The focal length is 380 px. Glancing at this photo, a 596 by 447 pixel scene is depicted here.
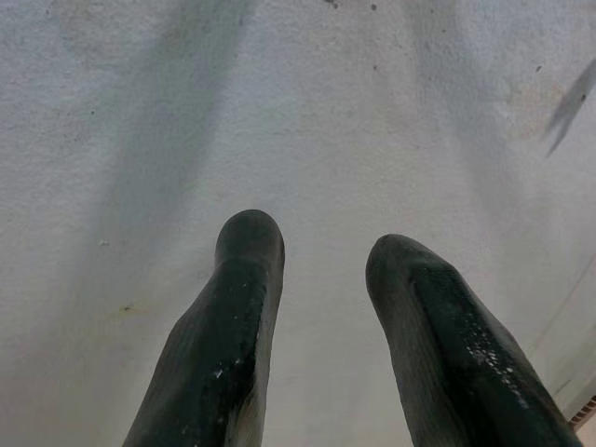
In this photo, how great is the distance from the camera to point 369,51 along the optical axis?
0.222 meters

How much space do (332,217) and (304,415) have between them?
0.265 metres

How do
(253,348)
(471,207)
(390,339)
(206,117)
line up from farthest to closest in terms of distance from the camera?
1. (471,207)
2. (206,117)
3. (390,339)
4. (253,348)

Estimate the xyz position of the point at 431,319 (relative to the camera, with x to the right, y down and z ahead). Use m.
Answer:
(0.023, 0.016, 0.064)

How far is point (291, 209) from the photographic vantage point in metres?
0.264

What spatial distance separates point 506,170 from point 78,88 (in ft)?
1.043

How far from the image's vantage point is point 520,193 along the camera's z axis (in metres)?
0.346

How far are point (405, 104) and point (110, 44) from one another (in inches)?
6.91

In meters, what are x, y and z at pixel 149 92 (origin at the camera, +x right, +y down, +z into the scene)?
(-0.077, -0.068, 0.193)

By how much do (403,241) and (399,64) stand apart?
17.7cm

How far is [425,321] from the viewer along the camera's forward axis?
0.215 ft

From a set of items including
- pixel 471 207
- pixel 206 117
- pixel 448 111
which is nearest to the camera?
pixel 206 117

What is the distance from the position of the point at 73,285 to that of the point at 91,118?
0.362ft

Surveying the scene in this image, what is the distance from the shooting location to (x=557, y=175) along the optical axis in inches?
13.86

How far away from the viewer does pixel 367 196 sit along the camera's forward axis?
28.2cm

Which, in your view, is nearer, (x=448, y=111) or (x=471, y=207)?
(x=448, y=111)

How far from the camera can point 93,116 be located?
19.1 centimetres

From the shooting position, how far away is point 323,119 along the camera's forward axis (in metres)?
0.235

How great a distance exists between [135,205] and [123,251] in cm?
3.4

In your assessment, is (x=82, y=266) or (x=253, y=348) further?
(x=82, y=266)

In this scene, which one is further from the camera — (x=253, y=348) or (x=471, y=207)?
(x=471, y=207)

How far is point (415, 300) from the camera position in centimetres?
7.0

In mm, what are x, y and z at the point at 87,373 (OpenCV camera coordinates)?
(-159, 111, 281)
